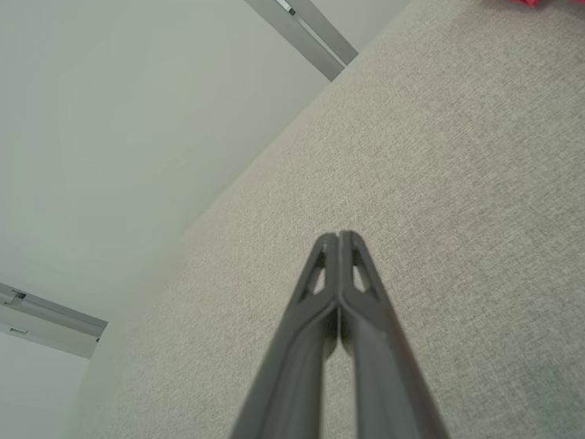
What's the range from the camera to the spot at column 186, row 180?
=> 87.6 cm
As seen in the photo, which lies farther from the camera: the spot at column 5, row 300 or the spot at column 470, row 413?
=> the spot at column 5, row 300
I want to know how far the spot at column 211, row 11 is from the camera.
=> 65.7 cm
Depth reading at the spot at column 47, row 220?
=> 93.4 cm
